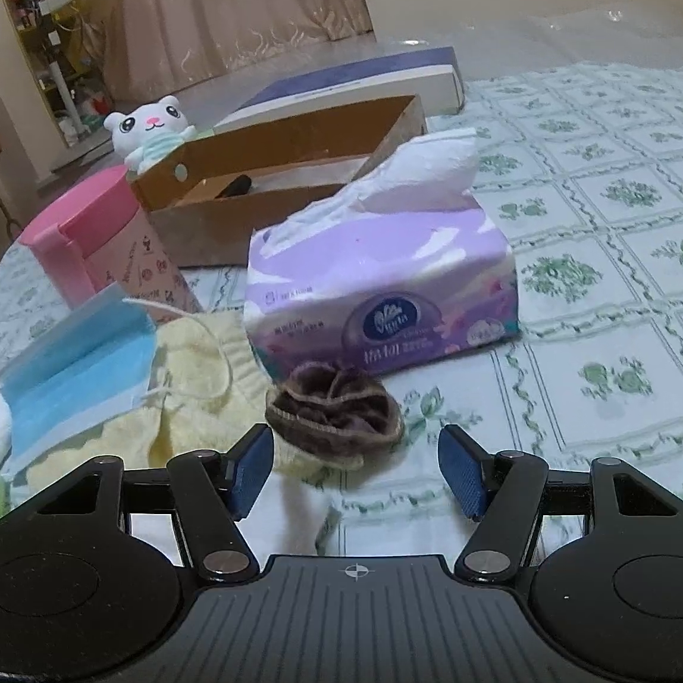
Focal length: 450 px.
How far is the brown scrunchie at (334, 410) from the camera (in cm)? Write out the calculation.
Actual span ≈ 5.8 cm
Opposite edges: (278, 384), (396, 444)
Span in pixels = √((396 − 278)² + (444 − 384)²) = 132 px
Depth = focal length × actual span ÷ span in pixels = 450 × 5.8 ÷ 132 = 19.8 cm
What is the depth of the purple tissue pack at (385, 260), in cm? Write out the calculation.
Actual span ≈ 13.1 cm
Opposite edges: (244, 302), (498, 227)
Span in pixels = √((498 − 244)² + (302 − 227)²) = 265 px
Depth = focal length × actual span ÷ span in pixels = 450 × 13.1 ÷ 265 = 22.2 cm
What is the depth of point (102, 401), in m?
0.229
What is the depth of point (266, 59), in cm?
181.1
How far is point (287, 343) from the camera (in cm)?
21.9
